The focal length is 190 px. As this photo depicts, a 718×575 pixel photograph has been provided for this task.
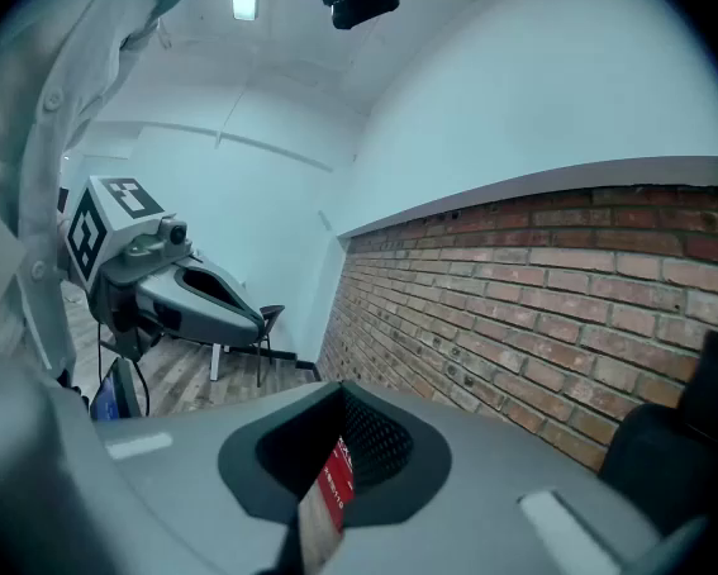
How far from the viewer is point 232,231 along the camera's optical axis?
1563mm

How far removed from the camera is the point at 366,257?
1468 mm

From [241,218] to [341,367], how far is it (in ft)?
5.374

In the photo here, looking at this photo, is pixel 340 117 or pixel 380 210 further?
pixel 340 117

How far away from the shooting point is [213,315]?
0.113m

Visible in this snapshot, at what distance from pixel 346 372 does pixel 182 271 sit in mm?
1312

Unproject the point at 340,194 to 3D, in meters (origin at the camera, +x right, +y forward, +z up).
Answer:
(-0.190, 1.912, 0.994)

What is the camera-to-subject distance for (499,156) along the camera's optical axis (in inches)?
17.06

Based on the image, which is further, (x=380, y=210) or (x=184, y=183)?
(x=184, y=183)

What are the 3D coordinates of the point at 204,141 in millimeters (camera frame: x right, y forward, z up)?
(-1550, 1306, 1533)

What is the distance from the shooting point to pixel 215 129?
1299 mm

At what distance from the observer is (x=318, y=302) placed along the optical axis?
6.207 ft

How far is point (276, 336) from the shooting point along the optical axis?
186.8 centimetres

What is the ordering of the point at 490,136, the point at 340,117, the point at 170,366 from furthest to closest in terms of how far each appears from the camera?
the point at 340,117, the point at 170,366, the point at 490,136

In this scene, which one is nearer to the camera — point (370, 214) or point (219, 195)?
point (370, 214)

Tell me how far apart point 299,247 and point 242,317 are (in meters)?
1.811

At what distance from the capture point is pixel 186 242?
0.467 feet

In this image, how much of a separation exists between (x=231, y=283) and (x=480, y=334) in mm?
667

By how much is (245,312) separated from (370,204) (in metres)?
1.270

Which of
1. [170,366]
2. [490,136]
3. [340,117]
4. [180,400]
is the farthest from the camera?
[340,117]

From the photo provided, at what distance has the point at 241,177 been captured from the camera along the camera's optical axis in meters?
1.523

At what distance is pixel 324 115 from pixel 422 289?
7.312 feet

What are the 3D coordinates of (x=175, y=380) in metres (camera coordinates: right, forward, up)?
(-1.353, 0.966, -0.704)
